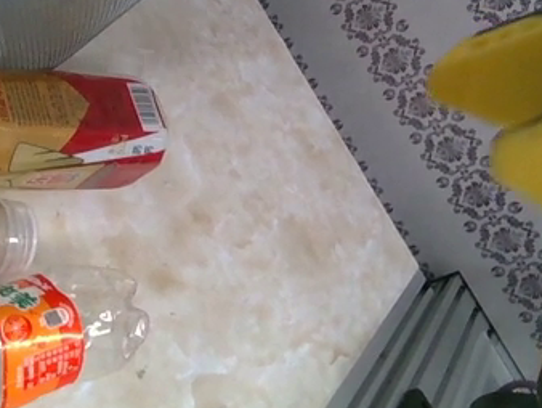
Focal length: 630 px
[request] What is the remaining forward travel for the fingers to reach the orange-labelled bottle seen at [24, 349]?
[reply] 139 millimetres
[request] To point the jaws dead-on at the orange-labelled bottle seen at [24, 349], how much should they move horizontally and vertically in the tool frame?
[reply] Left 91 millimetres; down 145 millimetres
